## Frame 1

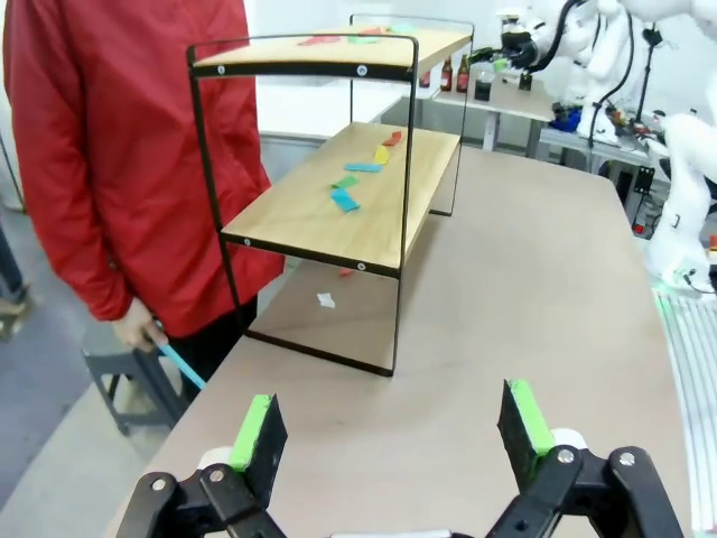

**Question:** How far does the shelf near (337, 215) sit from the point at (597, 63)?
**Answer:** 70.4 inches.

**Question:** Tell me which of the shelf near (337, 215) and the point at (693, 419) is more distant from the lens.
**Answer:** The point at (693, 419).

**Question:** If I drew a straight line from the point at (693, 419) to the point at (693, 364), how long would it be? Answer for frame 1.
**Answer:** 6.0 inches.

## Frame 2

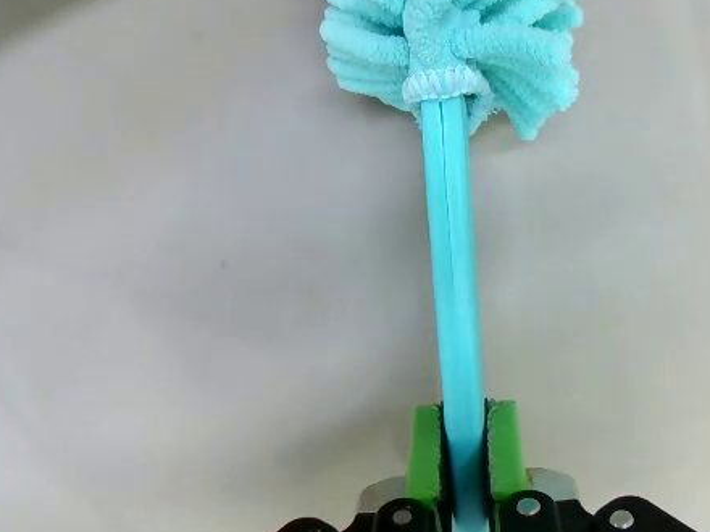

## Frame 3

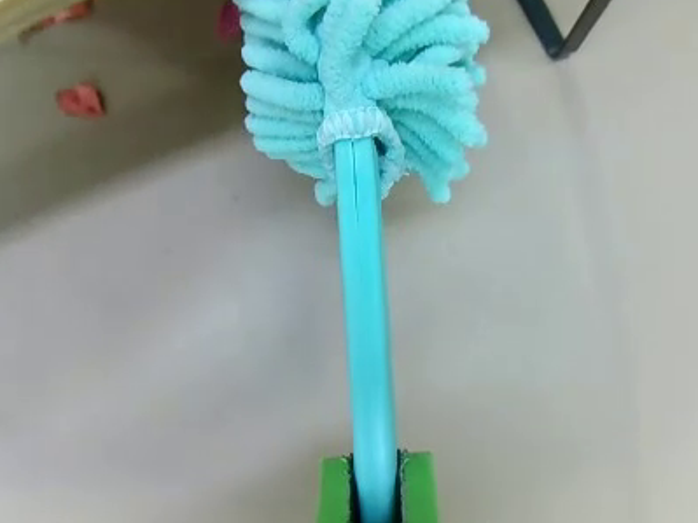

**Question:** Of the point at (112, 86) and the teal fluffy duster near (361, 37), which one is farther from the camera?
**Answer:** The point at (112, 86).

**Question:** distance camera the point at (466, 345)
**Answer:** 10.1 inches.

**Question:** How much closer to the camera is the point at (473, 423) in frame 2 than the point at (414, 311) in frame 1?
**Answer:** 16.9 inches.

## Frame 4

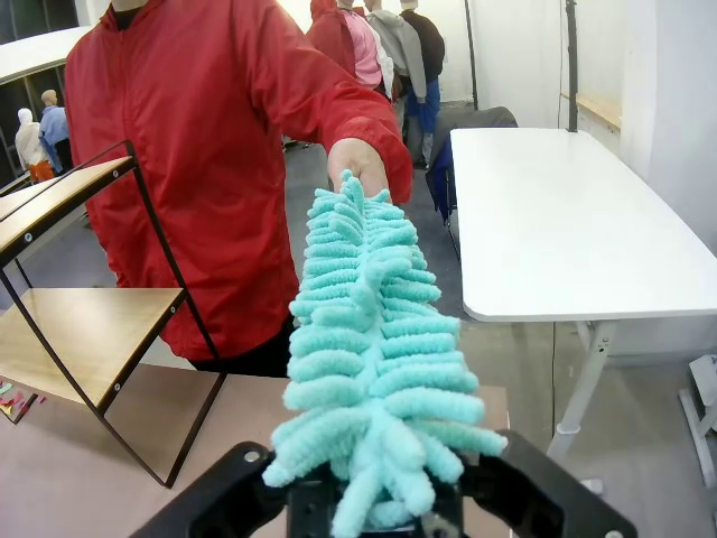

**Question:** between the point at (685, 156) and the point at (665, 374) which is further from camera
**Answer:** The point at (665, 374).

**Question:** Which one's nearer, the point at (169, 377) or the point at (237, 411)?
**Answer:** The point at (237, 411).

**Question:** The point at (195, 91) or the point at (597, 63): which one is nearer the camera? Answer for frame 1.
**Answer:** The point at (195, 91).

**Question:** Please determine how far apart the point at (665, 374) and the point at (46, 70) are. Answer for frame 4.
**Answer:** 290.0 inches.

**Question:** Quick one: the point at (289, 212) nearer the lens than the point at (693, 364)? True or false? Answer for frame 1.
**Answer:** True.

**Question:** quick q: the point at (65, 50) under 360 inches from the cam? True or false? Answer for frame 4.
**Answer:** True.

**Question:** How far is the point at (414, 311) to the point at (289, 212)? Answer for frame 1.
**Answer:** 8.9 inches.

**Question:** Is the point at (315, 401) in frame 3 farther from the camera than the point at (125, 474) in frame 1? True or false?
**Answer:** False.

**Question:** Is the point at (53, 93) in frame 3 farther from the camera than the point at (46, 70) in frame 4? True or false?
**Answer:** False.

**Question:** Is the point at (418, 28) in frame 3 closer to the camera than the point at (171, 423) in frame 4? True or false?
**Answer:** True.

